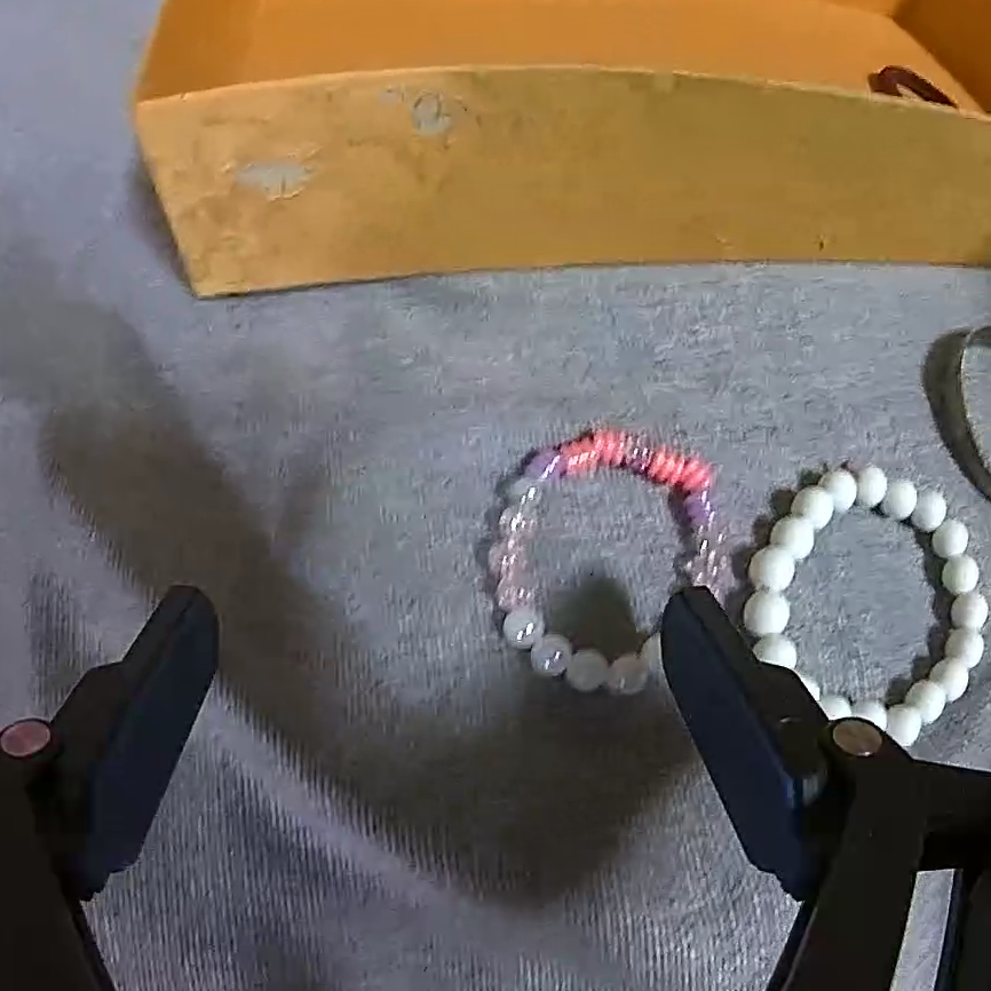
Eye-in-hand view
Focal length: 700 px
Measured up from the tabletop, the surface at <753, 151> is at 4.1 centimetres.
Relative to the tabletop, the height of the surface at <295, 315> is 0.0 centimetres.
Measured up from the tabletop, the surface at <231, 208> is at 3.0 centimetres.
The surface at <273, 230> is 2.2 centimetres above the tabletop.
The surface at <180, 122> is 5.6 centimetres above the tabletop.
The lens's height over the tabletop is 13.5 centimetres.
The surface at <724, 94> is 5.6 centimetres above the tabletop.
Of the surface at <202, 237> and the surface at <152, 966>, the surface at <202, 237> is higher.
